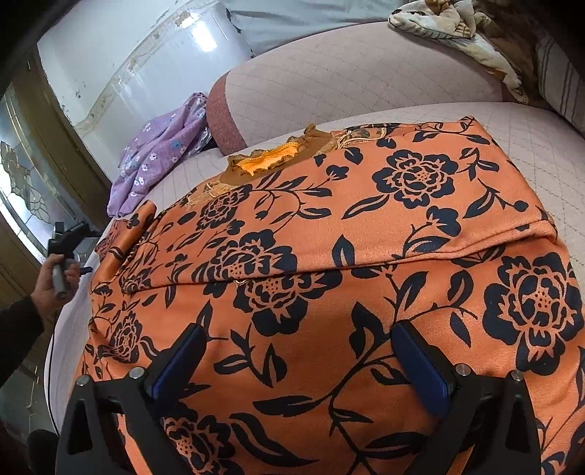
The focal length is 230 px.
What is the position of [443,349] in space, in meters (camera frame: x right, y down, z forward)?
(0.062, 0.038, 0.076)

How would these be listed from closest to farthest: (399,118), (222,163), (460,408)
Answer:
(460,408), (399,118), (222,163)

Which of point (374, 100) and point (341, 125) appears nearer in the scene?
point (341, 125)

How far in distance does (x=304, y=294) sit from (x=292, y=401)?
0.056 metres

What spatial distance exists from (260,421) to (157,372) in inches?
1.92

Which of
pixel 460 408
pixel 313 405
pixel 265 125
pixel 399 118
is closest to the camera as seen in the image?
pixel 460 408

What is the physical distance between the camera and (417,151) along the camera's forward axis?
6.05 inches

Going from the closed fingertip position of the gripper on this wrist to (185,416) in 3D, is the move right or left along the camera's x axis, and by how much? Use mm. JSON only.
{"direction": "left", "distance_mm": 59}

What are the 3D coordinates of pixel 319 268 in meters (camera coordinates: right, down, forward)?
(0.013, 0.005, 0.125)

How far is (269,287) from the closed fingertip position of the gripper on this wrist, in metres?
0.026

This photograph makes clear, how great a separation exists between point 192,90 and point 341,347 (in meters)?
0.995

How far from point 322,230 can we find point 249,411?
0.359ft

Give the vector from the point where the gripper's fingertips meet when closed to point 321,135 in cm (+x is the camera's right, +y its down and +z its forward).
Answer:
(2.9, -18.6, 11.7)

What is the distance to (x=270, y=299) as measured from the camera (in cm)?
12.6

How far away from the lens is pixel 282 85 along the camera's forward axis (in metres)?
0.426

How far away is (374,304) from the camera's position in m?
0.103

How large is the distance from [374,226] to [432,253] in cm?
3.7

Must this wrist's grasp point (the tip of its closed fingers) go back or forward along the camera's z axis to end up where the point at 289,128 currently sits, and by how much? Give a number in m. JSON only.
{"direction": "forward", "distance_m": 0.304}

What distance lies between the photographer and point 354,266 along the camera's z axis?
0.392 feet

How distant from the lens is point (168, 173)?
0.472 metres

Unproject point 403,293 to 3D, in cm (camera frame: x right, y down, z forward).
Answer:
(5.2, 1.7, 10.1)

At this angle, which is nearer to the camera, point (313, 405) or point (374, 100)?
point (313, 405)

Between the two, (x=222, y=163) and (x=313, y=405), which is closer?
(x=313, y=405)

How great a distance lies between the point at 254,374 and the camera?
0.324ft

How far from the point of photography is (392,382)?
7.8 centimetres

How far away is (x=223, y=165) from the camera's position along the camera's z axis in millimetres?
332

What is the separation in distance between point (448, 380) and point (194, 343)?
0.344ft
